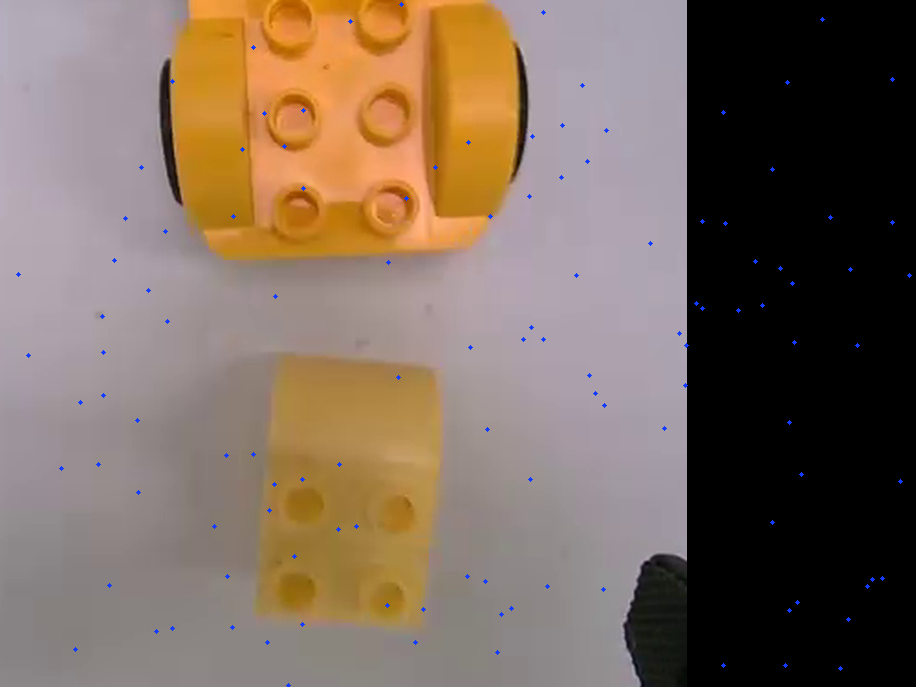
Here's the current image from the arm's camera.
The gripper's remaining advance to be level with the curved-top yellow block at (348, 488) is 37 millimeters.
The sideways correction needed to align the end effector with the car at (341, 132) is 10 millimeters to the right.
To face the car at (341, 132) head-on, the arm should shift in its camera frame up.
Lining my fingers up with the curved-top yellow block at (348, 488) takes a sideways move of 12 millimeters to the right.
